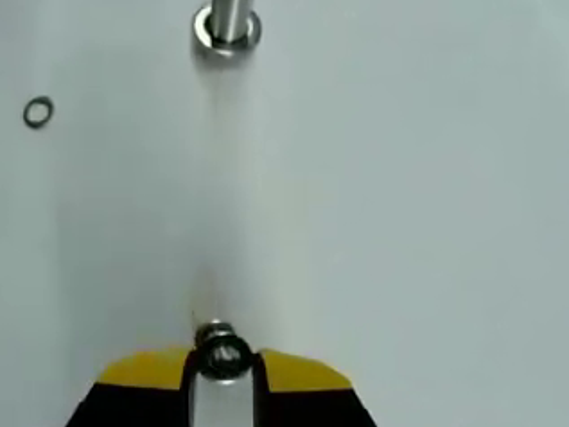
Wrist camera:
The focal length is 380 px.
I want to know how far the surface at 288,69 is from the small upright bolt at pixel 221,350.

14.8 cm

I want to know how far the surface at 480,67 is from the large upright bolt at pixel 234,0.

19.2 cm

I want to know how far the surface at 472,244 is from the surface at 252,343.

14.1 cm

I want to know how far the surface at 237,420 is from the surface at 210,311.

5.7 cm

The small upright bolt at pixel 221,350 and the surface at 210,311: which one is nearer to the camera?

the small upright bolt at pixel 221,350

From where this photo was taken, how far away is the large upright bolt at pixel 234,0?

14.8 cm

